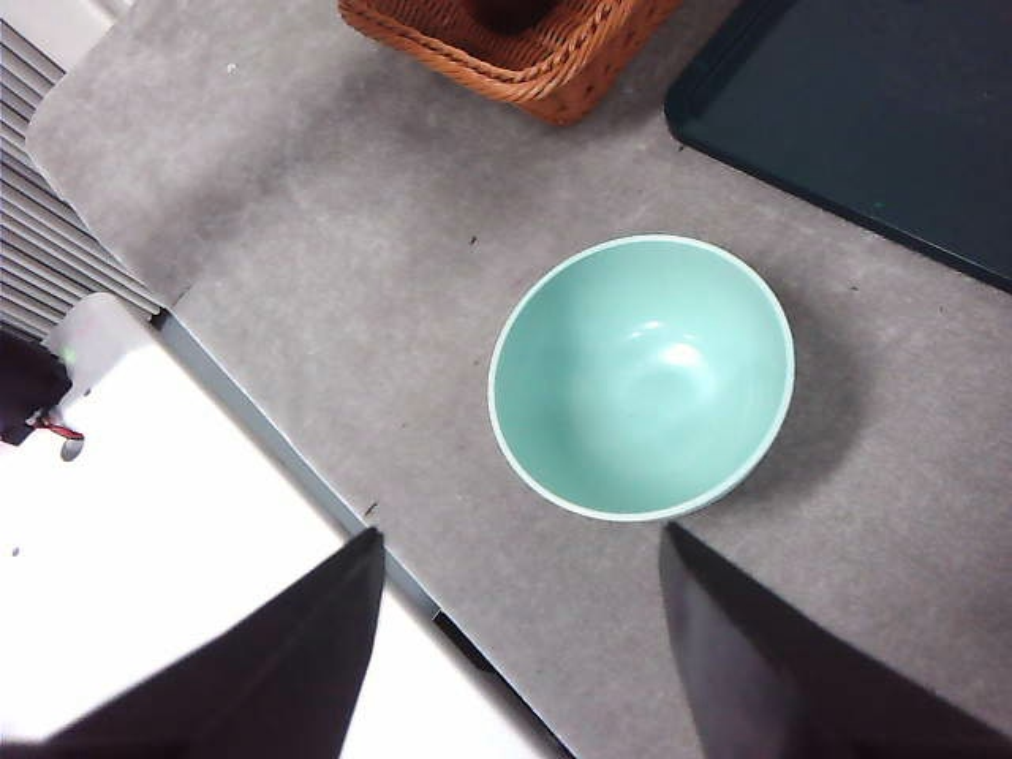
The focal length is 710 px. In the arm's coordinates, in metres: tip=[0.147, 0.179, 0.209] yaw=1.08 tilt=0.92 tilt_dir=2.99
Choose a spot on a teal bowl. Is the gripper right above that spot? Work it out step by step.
Teal bowl: at (642, 375)
Spot straight below the gripper: (714, 661)
Gap right in the image ≈ -0.014 m
Gap up in the image ≈ 0.120 m
Image right, in the arm's axes = (cos(yaw), sin(yaw)) = (cos(1.08), sin(1.08)) = (0.471, 0.882)
Image up, in the arm's axes = (-sin(yaw), cos(yaw)) = (-0.882, 0.471)
Move = gap right × image right + gap up × image up = -0.014 × (0.471, 0.882) + 0.120 × (-0.882, 0.471) = (-0.112, 0.044) m
Goal = tip + move = (0.147, 0.179) + (-0.112, 0.044) = (0.035, 0.223) m
Distance to move = √((-0.112)² + 0.044²) = 0.120 m
Lined up (within 0.02 m)? 0.120 ≥ 0.02, so no
